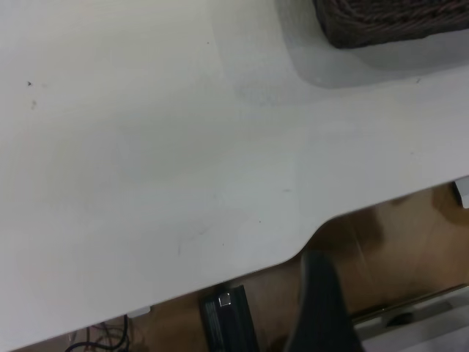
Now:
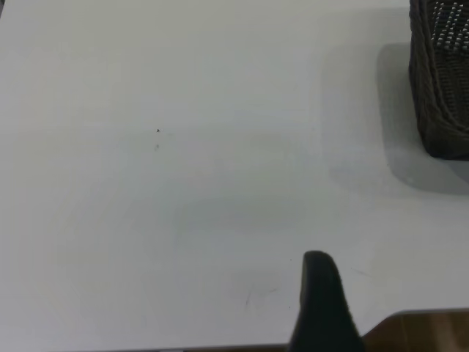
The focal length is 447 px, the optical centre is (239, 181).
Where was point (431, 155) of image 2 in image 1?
[336, 47]
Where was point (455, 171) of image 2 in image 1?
[361, 59]
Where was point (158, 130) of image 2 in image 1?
[30, 84]
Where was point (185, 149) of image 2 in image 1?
[68, 98]
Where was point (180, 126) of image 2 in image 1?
[54, 72]
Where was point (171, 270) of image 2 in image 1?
[90, 239]
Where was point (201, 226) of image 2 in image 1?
[110, 184]
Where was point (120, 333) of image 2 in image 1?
[54, 318]
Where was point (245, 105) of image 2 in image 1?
[123, 29]
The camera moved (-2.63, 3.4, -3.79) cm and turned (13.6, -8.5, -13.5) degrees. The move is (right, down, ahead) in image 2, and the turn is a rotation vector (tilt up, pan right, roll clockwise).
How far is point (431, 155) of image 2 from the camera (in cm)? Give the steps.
Same point in image 1: (336, 47)
Lens distortion: small
Corrected for the turn = (336, 47) rotated by (-13.6, 8.5, 13.5) degrees = (420, 187)
Shift in y = 187 - 155 = 32 px
Pixels from centre = 187 - 181 = 6 px
Depth = (focal length · move down - pixels from centre · move ahead) / shift = (447 · 3.4 - 6 · (-3.79)) / 32 = (1519.8 - (-22.74)) / 32 = 1542.54 / 32 = 48.2 cm
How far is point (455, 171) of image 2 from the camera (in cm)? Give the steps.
Same point in image 1: (361, 59)
Lens distortion: small
Corrected for the turn = (361, 59) rotated by (-13.6, 8.5, 13.5) degrees = (445, 204)
Shift in y = 204 - 171 = 33 px
Pixels from centre = 204 - 181 = 23 px
Depth = (focal length · move down - pixels from centre · move ahead) / shift = (447 · 3.4 - 23 · (-3.79)) / 33 = (1519.8 - (-87.17)) / 33 = 1606.97 / 33 = 48.7 cm
